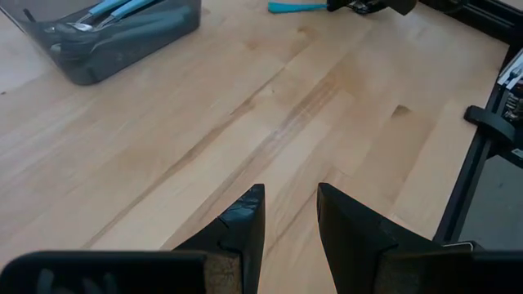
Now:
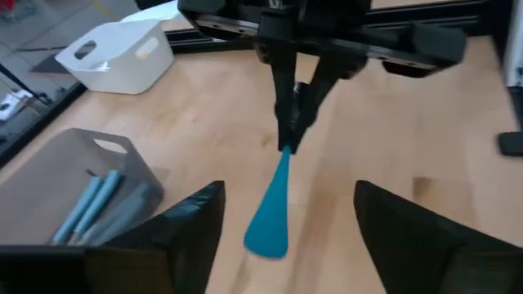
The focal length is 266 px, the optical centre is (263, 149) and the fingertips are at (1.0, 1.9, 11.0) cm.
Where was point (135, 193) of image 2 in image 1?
[177, 10]
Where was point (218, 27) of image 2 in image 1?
out of view
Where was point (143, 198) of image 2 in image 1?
[183, 18]
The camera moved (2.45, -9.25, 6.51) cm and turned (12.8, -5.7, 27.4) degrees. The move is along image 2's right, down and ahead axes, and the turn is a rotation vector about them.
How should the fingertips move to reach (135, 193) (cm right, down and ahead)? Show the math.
Same point in image 1: (177, 10)
Lens distortion: small
Without the rotation = (177, 10) rotated by (-12.8, 5.7, -27.4) degrees = (174, 122)
Shift in y = 122 - 193 = -71 px
Pixels from centre = 122 - 149 = -27 px
Depth = (focal length * move down - pixels from centre * move ahead) / shift = (266 * (-9.25) - (-27) * 6.51) / (-71) = (-2460.5 - (-175.77)) / (-71) = -2284.73 / (-71) = 32.2 cm
Right of the camera ≈ -15.6 cm
Down from the camera ≈ 5.4 cm
Offset = (right, down, depth) - fingertips = (-15.6, 5.4, 32.2) - (1.0, 1.9, 11.0) = (-16.6, 3.5, 21.2) cm
If I closed now, would that point be between the fingertips? no
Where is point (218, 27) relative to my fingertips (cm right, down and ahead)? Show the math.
Same point in image 1: out of view, so can't triangulate
Depth ≈ 19.4 cm
Right of the camera = (x - centre x) * depth / focal length = (218 - 263) * 19.4 / 266 = -3.3 cm
Down from the camera = (y - centre y) * depth / focal length = (27 - 149) * 19.4 / 266 = -8.9 cm
Offset = (right, down, depth) - fingertips = (-3.3, -8.9, 19.4) - (1.0, 1.9, 11.0) = (-4.3, -10.8, 8.4) cm
If I closed now, would that point be between the fingertips? no
